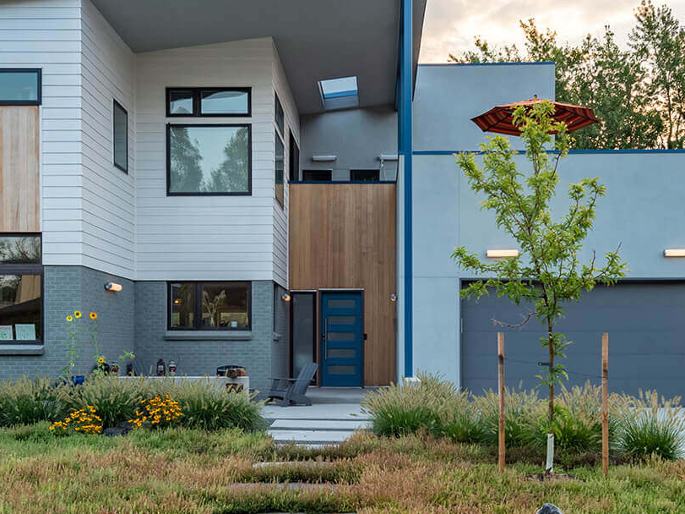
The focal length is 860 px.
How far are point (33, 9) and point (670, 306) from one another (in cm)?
1083

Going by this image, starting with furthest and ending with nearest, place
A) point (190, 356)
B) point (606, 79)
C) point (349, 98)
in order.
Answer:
1. point (606, 79)
2. point (349, 98)
3. point (190, 356)

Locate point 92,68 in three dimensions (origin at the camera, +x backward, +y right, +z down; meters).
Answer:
(-12.23, -3.65, -2.73)

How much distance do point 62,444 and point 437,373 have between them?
6.86 m

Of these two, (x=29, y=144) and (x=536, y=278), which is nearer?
(x=536, y=278)

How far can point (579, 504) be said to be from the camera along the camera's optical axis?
578 centimetres

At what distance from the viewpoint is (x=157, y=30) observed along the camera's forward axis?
534 inches

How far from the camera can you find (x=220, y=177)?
1419 cm

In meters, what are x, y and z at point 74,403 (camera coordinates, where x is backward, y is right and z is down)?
(-9.55, -3.05, 1.66)

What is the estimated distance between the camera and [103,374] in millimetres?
10406

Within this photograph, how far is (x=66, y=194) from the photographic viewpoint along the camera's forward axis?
1160 centimetres

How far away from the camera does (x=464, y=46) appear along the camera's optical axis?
113 ft

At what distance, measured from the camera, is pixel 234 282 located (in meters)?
14.1

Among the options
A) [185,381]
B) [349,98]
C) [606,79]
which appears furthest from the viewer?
[606,79]

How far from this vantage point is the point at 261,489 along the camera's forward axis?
6260 mm

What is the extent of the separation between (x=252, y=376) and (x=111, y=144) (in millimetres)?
4305

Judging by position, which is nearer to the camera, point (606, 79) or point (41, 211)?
point (41, 211)

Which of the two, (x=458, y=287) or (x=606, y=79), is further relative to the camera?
(x=606, y=79)

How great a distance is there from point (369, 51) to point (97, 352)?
25.5 ft

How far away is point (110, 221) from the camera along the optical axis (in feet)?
42.2

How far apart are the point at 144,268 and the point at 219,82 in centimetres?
334

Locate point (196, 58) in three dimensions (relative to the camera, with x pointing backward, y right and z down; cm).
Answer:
(-1425, -248, -332)

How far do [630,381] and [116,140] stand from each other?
9.08 metres
